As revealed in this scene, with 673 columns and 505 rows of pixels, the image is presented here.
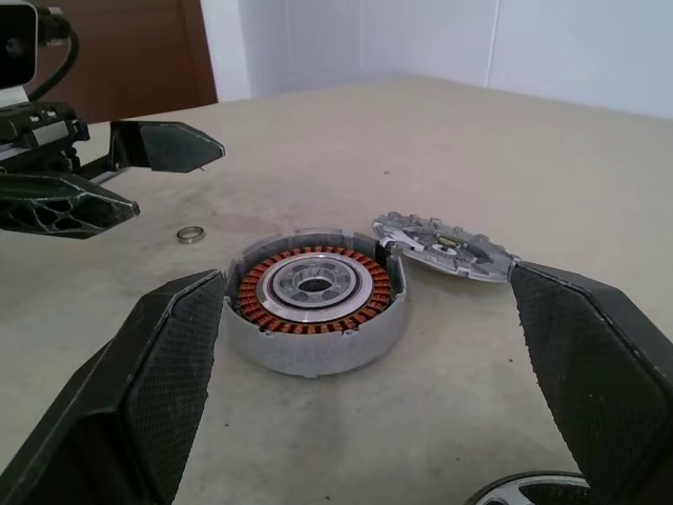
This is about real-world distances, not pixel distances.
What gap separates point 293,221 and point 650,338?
0.831 feet

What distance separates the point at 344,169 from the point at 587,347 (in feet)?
1.09

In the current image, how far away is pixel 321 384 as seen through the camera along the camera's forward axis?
0.572 feet

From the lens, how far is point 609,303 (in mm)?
71

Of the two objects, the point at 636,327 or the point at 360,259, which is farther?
the point at 360,259

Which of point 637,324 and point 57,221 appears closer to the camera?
point 637,324

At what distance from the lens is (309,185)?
36.0 centimetres

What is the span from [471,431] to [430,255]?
8.8cm

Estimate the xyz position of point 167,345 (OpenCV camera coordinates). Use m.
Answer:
(-0.027, 0.016, 0.070)

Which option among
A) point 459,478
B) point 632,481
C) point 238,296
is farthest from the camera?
point 238,296

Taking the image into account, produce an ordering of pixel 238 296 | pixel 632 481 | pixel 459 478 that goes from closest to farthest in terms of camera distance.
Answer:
pixel 632 481 → pixel 459 478 → pixel 238 296

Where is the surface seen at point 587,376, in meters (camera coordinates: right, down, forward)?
(0.044, 0.021, 0.070)

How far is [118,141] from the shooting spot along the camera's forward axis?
0.24 meters

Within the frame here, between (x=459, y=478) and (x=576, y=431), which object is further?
(x=459, y=478)

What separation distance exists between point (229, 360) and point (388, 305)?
0.251 ft

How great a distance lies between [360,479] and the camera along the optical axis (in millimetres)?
137

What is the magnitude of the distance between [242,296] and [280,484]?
0.08 m

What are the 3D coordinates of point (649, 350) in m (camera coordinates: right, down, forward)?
(0.047, 0.015, 0.061)

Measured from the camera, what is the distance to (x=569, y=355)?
0.08 meters

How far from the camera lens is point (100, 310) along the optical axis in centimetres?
21.6

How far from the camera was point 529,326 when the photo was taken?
9.1 cm

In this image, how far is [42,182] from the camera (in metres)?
0.17

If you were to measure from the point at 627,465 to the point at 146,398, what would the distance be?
7.3cm
